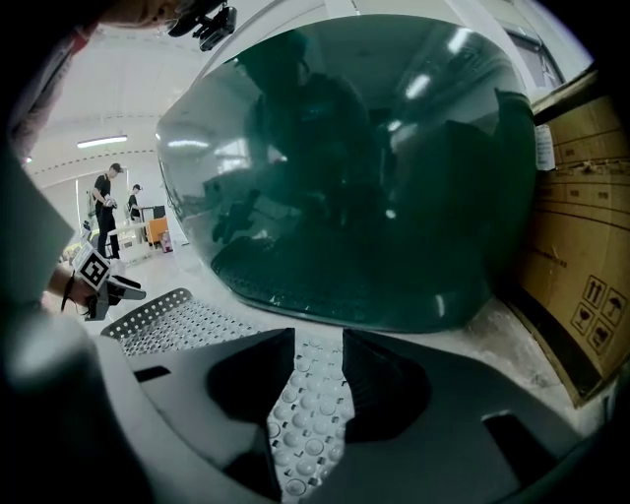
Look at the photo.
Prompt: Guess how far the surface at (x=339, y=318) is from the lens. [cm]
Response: 28.9 cm

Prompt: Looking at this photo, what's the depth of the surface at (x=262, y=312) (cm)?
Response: 36.6 cm

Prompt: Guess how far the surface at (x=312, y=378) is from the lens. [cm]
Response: 18.9 cm

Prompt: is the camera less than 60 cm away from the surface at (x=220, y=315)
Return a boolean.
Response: true

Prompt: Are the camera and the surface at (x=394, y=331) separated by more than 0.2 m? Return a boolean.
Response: true

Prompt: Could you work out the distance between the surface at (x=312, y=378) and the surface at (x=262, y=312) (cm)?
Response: 22.6 cm

